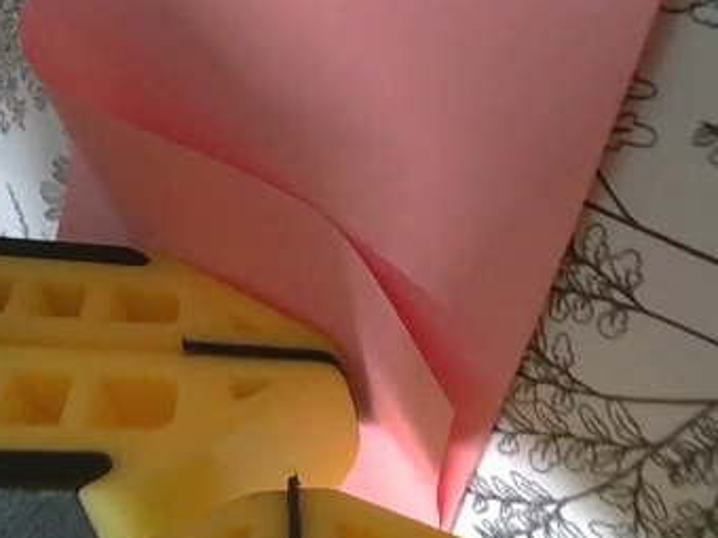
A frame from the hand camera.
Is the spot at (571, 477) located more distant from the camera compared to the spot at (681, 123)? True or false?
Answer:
True.
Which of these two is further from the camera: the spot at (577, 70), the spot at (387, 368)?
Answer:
The spot at (387, 368).
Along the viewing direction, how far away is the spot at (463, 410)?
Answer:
Roughly 0.101 meters.
